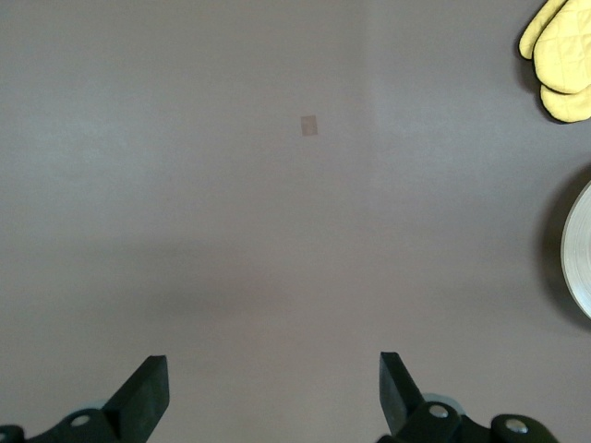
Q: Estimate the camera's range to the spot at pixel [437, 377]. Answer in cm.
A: 59.4cm.
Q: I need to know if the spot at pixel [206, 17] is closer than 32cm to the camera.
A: no
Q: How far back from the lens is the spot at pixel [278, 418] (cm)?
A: Maybe 60.9cm.
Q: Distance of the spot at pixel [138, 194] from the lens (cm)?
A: Its depth is about 57.2cm.
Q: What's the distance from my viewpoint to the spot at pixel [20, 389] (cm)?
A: I'd estimate 61.4cm.
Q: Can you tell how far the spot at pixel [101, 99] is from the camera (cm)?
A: The spot at pixel [101, 99] sits about 55.6cm away.
